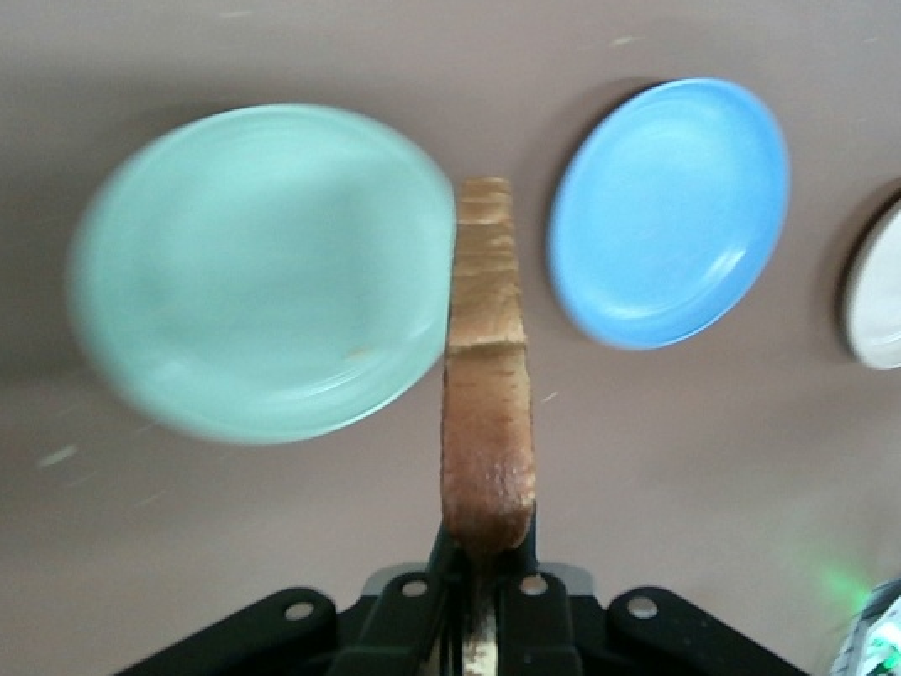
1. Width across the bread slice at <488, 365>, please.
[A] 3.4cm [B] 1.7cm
[B]
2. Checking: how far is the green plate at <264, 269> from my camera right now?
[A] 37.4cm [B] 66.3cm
[A]
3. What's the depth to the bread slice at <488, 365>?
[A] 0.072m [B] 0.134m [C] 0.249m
[B]
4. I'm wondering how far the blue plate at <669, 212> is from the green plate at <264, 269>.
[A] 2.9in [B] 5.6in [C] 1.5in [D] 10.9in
[D]
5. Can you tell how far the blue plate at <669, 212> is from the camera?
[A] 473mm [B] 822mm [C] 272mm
[A]
